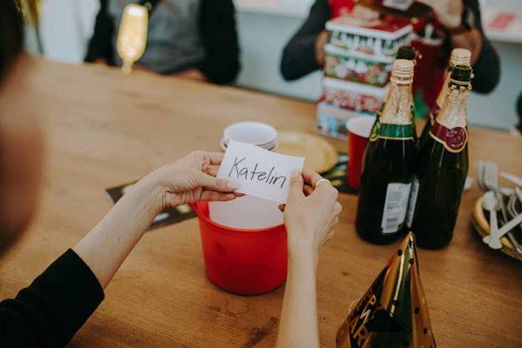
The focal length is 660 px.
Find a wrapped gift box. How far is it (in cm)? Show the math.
Pixel: (369, 35)
Endpoints: (328, 33), (410, 37)
Size in the image = √((410 - 328)² + (37 - 33)²) = 82 px
True size ≈ 15.0 cm
Distance = focal length · true size / size in the image = 660 · 15.0 / 82 = 120.7 cm
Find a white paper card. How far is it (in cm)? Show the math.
Pixel: (259, 170)
Endpoints: (223, 160), (289, 179)
Size in the image = √((289 - 223)² + (179 - 160)²) = 69 px
True size ≈ 9.7 cm
Distance = focal length · true size / size in the image = 660 · 9.7 / 69 = 92.8 cm
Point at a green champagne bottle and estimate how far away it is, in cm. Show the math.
Pixel: (388, 163)
Endpoints: (377, 243), (404, 59)
Size in the image = √((404 - 377)² + (243 - 59)²) = 186 px
True size ≈ 27.9 cm
Distance = focal length · true size / size in the image = 660 · 27.9 / 186 = 99.0 cm
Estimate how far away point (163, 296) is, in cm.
92.6
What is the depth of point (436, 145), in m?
0.982
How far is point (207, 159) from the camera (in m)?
0.998
